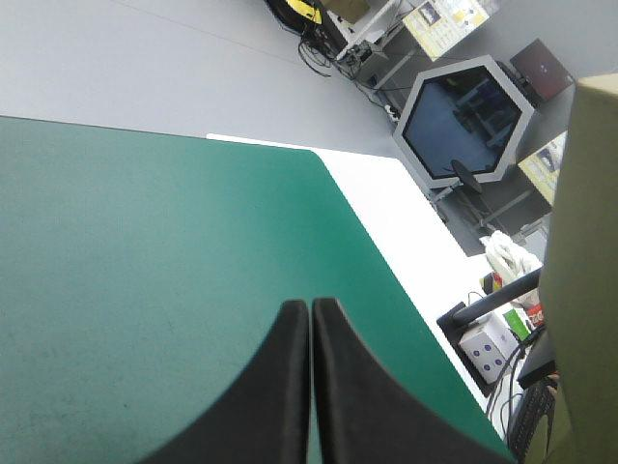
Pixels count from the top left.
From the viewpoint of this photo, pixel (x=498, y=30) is 5.00 m away.
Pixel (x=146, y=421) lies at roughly 0.44 m from the camera.
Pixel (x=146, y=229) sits 0.57 m from the camera.
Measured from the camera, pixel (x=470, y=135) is 4.89 m away.
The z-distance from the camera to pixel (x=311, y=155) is 1.02 m.
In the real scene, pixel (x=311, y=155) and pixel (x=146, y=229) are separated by 0.51 m, point to point.
